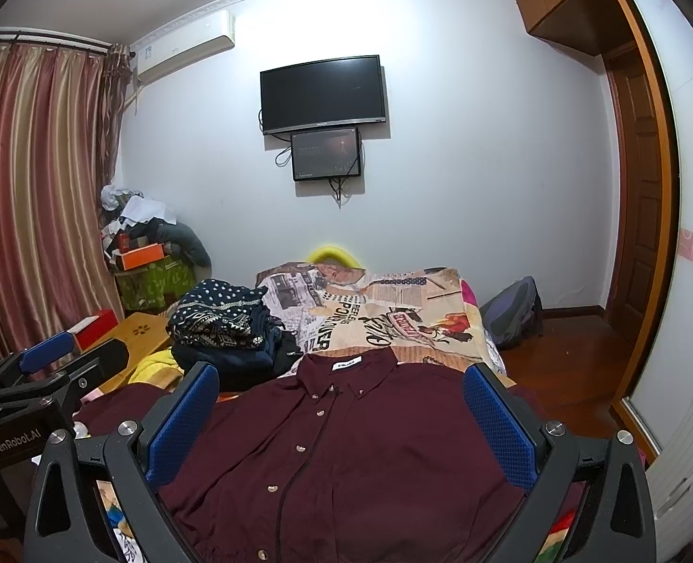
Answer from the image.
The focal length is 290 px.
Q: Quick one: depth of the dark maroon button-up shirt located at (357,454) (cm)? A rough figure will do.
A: around 33 centimetres
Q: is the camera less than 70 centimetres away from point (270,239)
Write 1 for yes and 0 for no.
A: 0
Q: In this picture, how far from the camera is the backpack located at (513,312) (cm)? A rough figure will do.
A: around 144 centimetres
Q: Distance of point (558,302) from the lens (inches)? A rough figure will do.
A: around 68 inches
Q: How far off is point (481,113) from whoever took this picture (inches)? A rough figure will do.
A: around 55 inches
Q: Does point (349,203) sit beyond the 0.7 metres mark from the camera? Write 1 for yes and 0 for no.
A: 1
